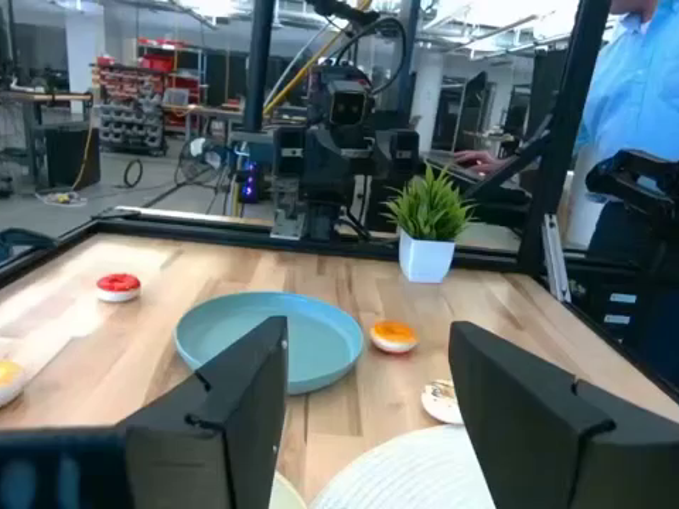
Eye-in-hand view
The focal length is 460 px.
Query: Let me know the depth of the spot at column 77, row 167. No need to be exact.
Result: 358 centimeters
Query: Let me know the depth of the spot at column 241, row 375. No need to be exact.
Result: 7 centimeters
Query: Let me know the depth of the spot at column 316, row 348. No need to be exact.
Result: 46 centimeters
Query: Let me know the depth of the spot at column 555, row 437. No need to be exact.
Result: 7 centimeters
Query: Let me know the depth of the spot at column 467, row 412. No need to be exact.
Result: 10 centimeters
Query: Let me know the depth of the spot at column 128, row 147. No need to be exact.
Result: 425 centimeters
